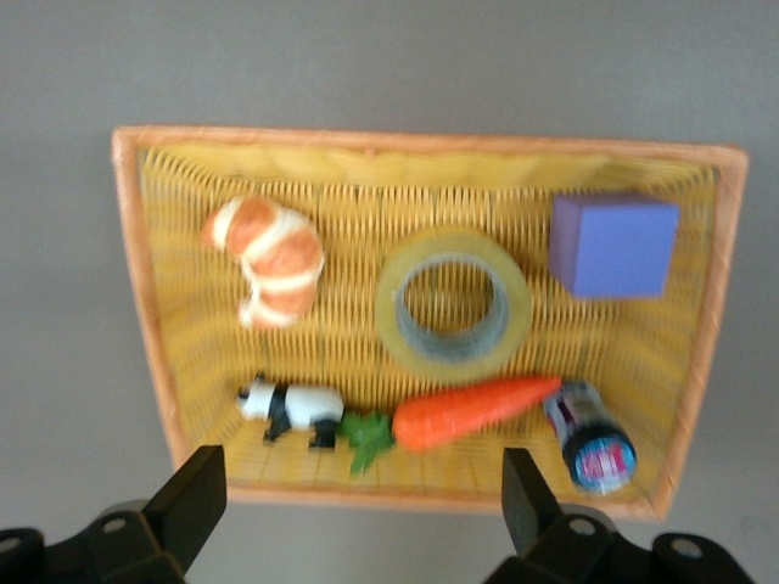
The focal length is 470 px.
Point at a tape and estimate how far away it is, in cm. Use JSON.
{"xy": [466, 355], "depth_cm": 36.0}
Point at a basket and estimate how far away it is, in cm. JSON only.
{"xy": [369, 189], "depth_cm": 35.9}
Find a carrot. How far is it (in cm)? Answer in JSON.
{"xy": [429, 420], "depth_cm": 38.4}
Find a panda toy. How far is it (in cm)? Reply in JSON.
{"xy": [290, 406], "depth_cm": 38.7}
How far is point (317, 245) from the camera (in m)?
0.34
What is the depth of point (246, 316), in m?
0.36
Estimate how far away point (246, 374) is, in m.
0.41
